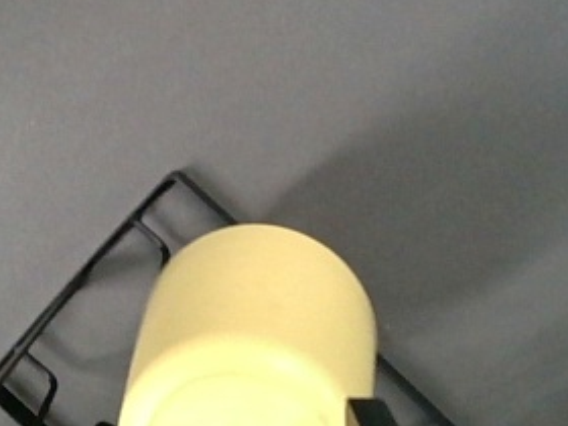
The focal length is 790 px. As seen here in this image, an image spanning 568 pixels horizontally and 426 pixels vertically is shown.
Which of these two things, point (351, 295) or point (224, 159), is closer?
point (351, 295)

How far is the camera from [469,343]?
342 millimetres

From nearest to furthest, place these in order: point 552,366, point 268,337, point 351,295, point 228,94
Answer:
point 268,337 → point 351,295 → point 228,94 → point 552,366

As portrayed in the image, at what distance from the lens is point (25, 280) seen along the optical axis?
0.335 metres

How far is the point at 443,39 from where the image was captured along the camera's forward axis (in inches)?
12.36

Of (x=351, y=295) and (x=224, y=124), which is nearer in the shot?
(x=351, y=295)

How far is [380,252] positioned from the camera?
333mm

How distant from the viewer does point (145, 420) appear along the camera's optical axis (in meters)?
0.189

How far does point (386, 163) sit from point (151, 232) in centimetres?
10.1

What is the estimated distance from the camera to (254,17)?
1.020 ft

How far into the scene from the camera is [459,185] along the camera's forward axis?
32.7cm

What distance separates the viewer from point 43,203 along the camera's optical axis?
0.328 metres

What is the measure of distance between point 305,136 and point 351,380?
0.147 metres

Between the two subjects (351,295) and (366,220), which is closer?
(351,295)

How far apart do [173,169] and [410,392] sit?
136 millimetres

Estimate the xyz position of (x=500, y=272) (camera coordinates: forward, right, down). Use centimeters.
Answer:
(33.6, 8.5, 2.3)

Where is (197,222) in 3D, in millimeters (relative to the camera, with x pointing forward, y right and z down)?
(330, -37, 4)

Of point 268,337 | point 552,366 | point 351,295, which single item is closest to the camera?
point 268,337

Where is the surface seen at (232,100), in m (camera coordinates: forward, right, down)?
(0.318, -0.021, -0.046)

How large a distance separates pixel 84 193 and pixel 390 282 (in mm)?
133

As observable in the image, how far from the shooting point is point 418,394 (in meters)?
0.345

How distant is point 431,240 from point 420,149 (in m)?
0.038

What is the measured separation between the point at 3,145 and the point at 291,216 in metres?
0.126
